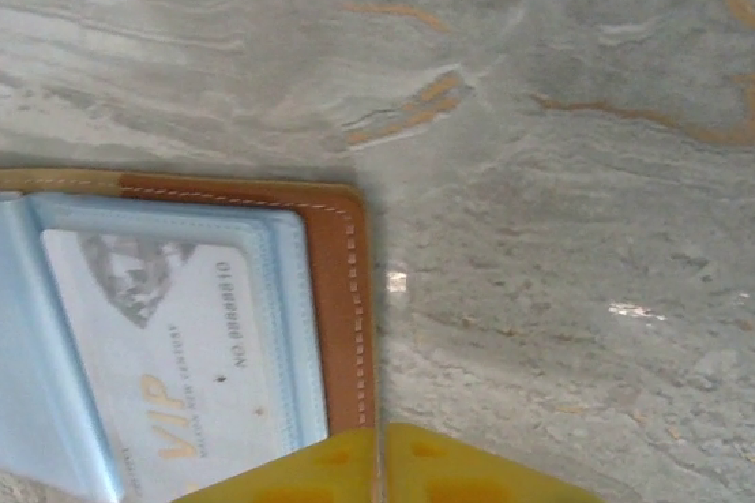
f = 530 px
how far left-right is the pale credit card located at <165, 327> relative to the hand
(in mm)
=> Close to 48 millimetres left.
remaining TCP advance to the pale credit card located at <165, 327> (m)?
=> 0.031 metres or so.
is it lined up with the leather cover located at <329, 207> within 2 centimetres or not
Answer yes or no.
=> No
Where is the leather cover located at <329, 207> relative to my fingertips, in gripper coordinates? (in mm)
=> It's 10 millimetres left, 36 millimetres up and 25 millimetres forward.
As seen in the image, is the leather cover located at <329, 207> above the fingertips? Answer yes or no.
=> Yes.
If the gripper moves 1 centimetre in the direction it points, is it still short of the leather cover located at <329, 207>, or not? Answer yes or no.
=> Yes
